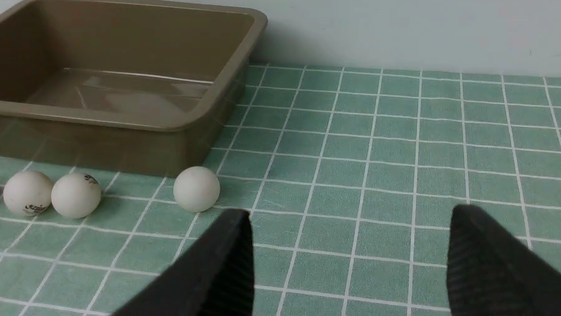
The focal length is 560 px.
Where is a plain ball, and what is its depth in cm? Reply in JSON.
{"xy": [196, 187], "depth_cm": 49.2}
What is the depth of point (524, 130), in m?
0.594
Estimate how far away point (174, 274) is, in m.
0.088
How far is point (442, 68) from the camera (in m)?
0.694
